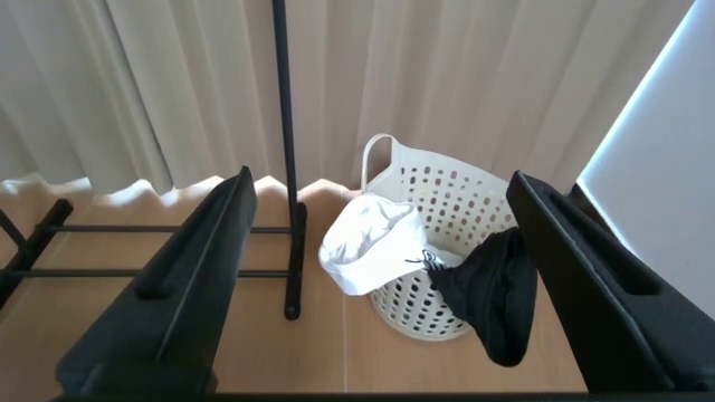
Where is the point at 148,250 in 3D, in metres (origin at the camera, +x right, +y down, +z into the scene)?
(-0.615, 0.145, 1.067)

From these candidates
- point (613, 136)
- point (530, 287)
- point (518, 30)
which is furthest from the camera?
point (613, 136)

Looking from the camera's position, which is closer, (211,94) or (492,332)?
(492,332)

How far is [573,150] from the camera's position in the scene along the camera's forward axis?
3.933 feet

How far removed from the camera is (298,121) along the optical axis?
42.36 inches

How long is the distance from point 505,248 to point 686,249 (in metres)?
0.62

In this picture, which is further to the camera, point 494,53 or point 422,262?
point 494,53

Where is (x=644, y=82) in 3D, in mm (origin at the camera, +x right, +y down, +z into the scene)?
(829, -345, 1024)

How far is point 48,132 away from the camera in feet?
3.58

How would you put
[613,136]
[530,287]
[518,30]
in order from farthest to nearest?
[613,136] → [518,30] → [530,287]

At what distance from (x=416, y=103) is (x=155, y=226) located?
0.89 m

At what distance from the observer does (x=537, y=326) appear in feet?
3.23

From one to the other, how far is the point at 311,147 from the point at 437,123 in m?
0.41

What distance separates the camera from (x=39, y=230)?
1.06 metres

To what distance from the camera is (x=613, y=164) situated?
1.13 metres

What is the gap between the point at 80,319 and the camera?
90.2 centimetres

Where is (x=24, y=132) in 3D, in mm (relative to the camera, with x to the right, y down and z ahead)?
(-994, -210, 1072)

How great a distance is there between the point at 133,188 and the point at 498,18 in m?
1.25

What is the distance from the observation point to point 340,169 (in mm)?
1250

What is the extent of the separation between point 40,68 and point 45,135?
10.76 inches

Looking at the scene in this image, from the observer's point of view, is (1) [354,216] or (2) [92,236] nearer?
(1) [354,216]

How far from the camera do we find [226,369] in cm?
84.0

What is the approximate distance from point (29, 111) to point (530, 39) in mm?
1415
